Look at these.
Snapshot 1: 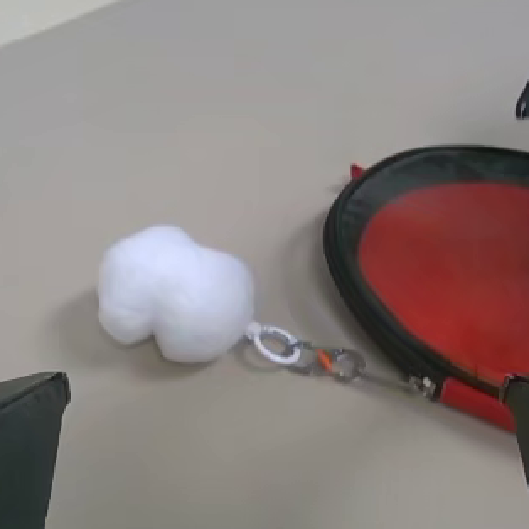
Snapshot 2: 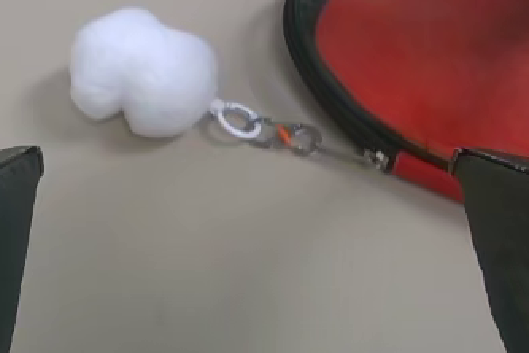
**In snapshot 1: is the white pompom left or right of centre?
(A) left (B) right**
A

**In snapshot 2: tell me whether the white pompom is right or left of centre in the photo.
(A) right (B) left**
B

